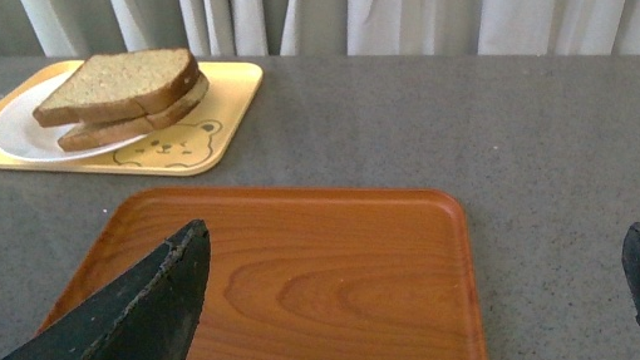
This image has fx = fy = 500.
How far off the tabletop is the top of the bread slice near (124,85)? 72 mm
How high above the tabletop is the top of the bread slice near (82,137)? 38 mm
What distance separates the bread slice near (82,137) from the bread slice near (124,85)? 67 mm
